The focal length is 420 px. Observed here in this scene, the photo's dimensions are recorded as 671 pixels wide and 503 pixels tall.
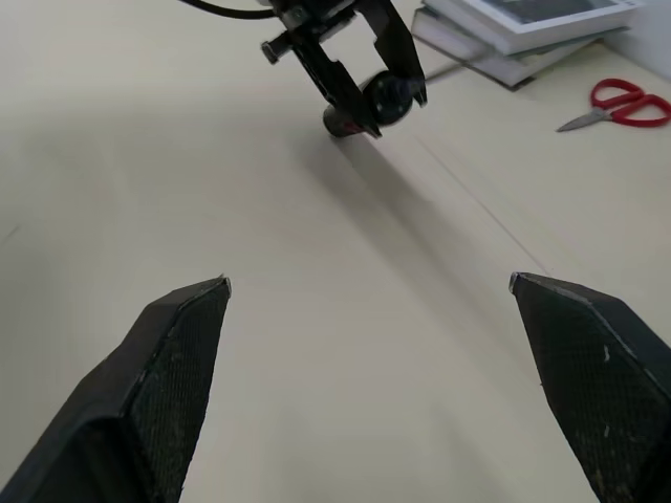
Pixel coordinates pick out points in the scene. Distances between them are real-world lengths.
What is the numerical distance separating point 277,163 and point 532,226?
0.731ft

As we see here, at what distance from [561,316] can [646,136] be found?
0.489 metres

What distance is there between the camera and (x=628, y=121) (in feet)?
1.481

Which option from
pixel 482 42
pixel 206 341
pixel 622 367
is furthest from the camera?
pixel 482 42

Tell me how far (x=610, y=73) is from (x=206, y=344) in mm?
629

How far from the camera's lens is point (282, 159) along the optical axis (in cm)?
36.3

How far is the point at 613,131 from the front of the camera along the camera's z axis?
1.462ft

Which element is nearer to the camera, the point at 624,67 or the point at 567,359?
the point at 567,359

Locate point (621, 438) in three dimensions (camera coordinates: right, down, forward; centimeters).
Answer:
(4.5, 2.9, 6.4)

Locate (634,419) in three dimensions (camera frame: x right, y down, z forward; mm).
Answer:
(45, 25, 61)

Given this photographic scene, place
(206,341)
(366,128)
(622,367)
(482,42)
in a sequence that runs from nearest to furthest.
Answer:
(622,367) → (206,341) → (366,128) → (482,42)

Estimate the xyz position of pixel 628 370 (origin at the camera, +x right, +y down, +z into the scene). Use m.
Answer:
(0.045, 0.018, 0.062)

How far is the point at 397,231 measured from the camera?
327mm

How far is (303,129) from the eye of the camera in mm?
390

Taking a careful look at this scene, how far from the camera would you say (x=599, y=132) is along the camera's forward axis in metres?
0.442

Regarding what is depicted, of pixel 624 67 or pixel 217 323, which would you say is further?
pixel 624 67

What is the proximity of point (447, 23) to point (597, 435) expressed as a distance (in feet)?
1.766

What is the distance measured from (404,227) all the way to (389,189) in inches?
1.71

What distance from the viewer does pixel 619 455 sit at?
6.4 cm

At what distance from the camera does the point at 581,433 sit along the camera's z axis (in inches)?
2.90

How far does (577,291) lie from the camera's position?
0.259ft

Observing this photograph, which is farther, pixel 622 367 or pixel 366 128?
pixel 366 128

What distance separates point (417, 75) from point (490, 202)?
139mm
